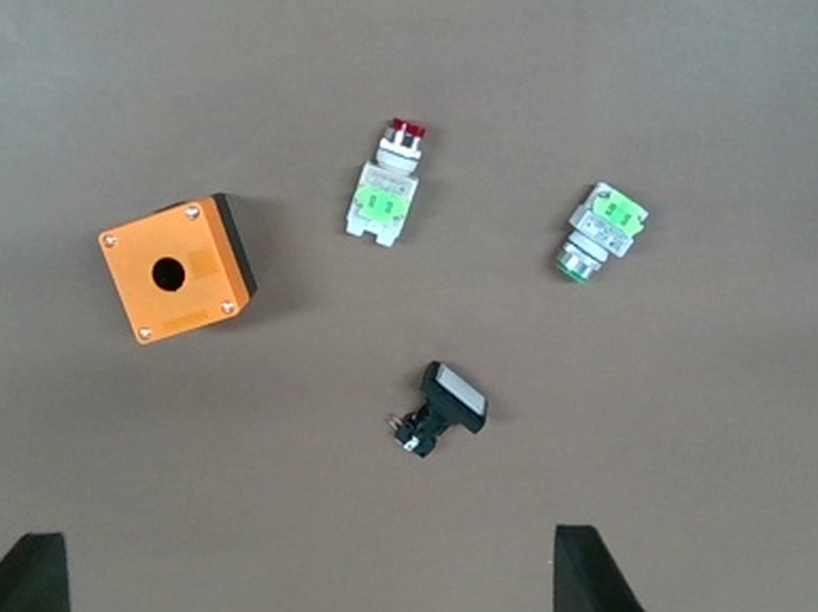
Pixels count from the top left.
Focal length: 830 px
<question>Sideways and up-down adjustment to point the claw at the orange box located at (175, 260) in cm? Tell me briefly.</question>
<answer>About 11 cm left and 2 cm up.</answer>
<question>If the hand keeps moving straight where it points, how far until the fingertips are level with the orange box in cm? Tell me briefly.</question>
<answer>36 cm in the pointing direction.</answer>
